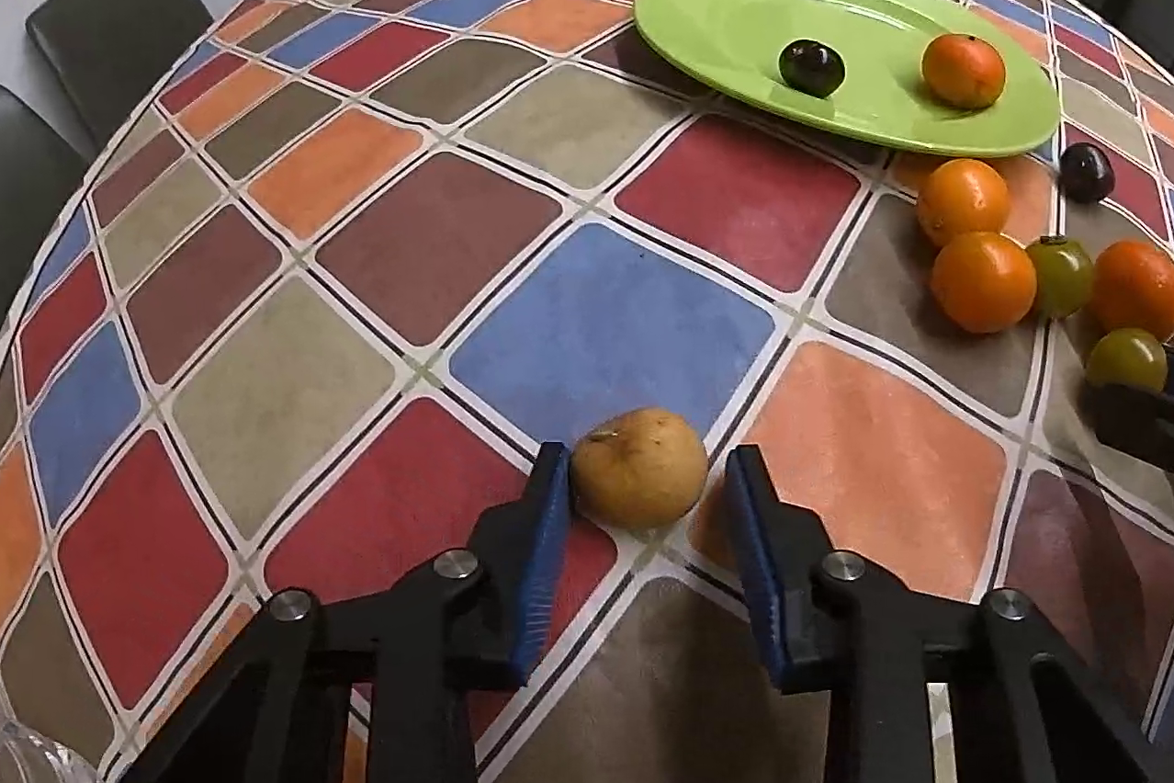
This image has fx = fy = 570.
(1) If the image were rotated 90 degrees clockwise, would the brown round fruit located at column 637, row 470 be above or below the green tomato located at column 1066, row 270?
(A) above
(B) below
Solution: A
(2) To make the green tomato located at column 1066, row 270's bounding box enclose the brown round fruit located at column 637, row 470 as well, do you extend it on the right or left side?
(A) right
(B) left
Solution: B
